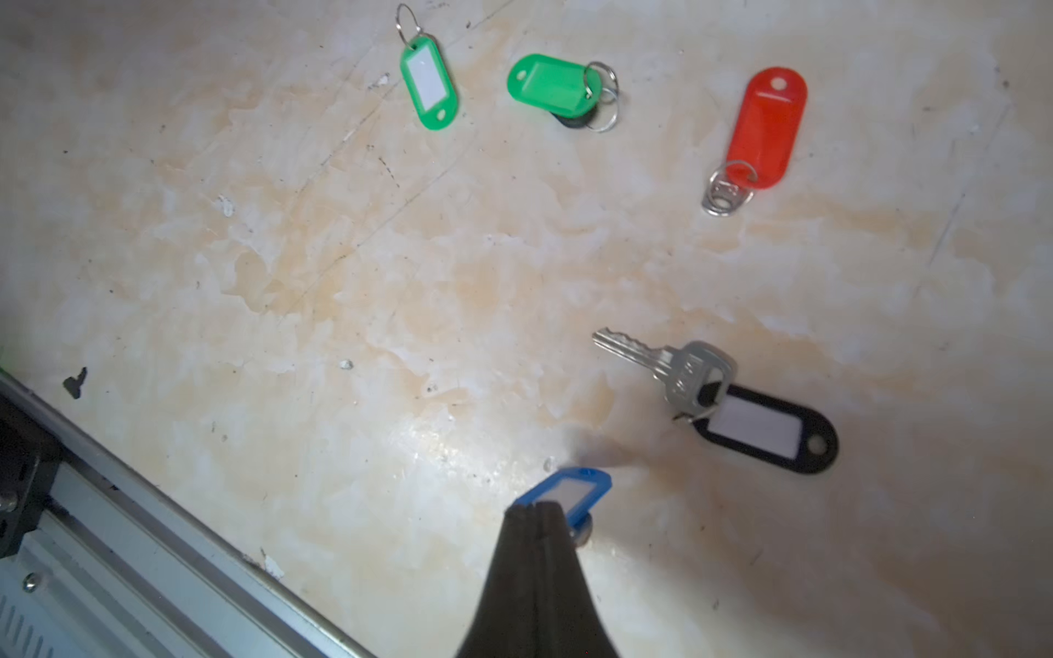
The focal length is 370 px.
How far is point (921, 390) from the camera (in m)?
0.127
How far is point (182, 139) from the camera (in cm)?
23.6
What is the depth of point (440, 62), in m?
0.187
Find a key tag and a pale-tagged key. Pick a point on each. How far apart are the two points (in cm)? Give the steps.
Key tag: at (425, 76), depth ≈ 18.8 cm
Pale-tagged key: at (685, 366), depth ≈ 14.4 cm
Difference in the image plane ≈ 17.5 cm
Depth difference = 18.8 - 14.4 = 4.4 cm
Straight-line distance = √(difference in the image plane² + depth difference²) = √(17.5² + 4.4²) = 18.0 cm
